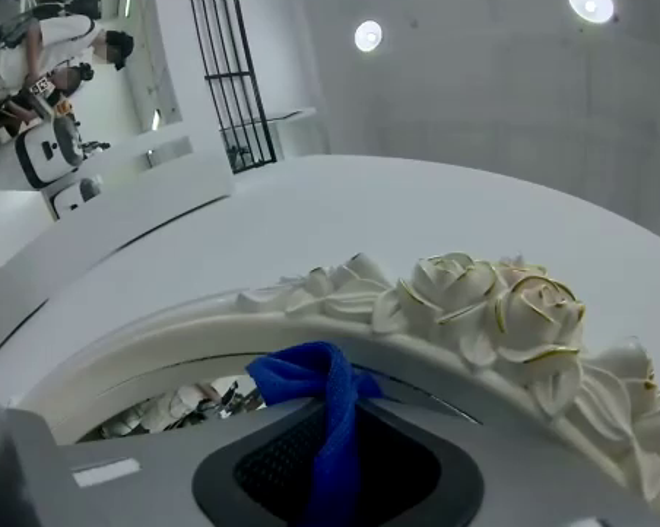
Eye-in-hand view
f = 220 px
estimated depth of the carved roses at (504, 311) ... 9 cm.
the blue cloth at (301, 372) to the spot at (224, 467) dist ... 7 cm.
the blue cloth at (301, 372) depth ... 11 cm.
3D dist the carved roses at (504, 311) to the spot at (323, 469) ... 11 cm.
the spot at (485, 383) to the spot at (330, 375) straight line ... 7 cm.
distance from camera to the spot at (485, 383) ... 8 cm.
